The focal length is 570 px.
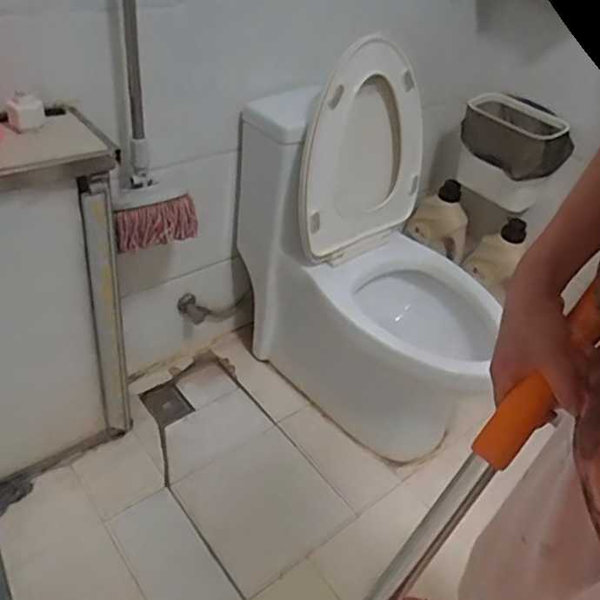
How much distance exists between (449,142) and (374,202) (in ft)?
1.474

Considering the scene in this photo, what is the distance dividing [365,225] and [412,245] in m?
0.156

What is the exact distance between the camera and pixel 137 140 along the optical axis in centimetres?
99.3

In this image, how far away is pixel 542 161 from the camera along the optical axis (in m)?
1.318

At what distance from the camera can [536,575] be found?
64.8 cm

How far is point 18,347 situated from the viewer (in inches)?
43.30

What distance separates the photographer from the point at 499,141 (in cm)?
136.5

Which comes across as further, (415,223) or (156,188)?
(415,223)

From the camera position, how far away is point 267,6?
1.123 m

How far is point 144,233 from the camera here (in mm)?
1141

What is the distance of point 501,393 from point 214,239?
0.901m

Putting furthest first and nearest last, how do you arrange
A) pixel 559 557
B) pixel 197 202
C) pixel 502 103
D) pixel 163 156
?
pixel 502 103 > pixel 197 202 > pixel 163 156 > pixel 559 557

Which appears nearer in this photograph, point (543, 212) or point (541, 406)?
point (541, 406)

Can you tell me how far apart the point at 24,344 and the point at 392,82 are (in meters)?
0.875

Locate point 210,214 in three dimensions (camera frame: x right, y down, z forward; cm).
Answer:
(-19.6, -18.7, 123.5)

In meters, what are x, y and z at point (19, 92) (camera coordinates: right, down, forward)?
(-0.396, -0.293, 0.798)

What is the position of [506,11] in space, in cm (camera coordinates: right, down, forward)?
(45.6, -63.7, 125.0)

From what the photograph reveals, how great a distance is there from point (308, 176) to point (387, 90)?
0.744ft

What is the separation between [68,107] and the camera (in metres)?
0.905

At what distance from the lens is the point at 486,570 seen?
0.757m

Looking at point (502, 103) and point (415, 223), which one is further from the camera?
point (415, 223)

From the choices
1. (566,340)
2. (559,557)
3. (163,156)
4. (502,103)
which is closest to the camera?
(566,340)

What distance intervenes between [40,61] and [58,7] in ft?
0.260
